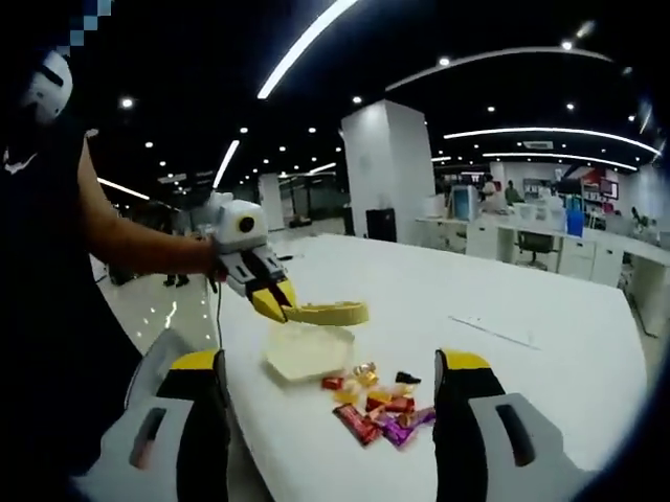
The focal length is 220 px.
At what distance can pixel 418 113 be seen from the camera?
2859 mm

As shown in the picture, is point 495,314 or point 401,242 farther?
point 401,242

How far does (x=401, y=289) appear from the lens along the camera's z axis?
77.9cm

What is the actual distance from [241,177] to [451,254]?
6003 millimetres

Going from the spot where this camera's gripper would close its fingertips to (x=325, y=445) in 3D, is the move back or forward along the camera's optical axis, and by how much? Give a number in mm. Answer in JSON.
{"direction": "forward", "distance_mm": 122}

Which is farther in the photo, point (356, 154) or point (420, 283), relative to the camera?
point (356, 154)

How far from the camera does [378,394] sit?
0.316 m

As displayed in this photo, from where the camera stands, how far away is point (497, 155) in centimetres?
455.7

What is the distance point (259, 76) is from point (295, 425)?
3.090m

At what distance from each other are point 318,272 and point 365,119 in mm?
2916

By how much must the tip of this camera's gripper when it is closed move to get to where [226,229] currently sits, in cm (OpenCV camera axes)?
(-15.1, -9.1, 14.6)

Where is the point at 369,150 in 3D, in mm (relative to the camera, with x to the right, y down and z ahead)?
(576, -1599, 3040)

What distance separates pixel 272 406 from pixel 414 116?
12.533 ft

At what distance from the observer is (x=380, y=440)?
0.245 meters

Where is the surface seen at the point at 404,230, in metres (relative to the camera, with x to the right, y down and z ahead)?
(1.056, -0.364, 3.042)

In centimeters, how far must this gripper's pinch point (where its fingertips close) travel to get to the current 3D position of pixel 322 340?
43.2

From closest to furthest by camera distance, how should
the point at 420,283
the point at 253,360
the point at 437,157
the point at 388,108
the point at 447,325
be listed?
the point at 253,360 < the point at 447,325 < the point at 420,283 < the point at 388,108 < the point at 437,157

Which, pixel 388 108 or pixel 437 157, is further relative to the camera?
pixel 437 157

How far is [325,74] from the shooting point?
2.131 meters

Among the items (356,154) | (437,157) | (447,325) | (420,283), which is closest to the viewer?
(447,325)

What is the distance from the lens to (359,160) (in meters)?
3.266

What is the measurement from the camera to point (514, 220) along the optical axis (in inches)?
69.30

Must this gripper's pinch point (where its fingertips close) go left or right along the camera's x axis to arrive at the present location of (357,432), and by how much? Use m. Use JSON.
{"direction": "right", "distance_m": 0.031}

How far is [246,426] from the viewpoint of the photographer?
11.15 inches

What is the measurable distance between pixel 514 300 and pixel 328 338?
24.20 inches

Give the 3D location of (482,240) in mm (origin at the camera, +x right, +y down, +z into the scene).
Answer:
(1651, -175, 2010)

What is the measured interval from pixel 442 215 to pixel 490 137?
13.126 feet
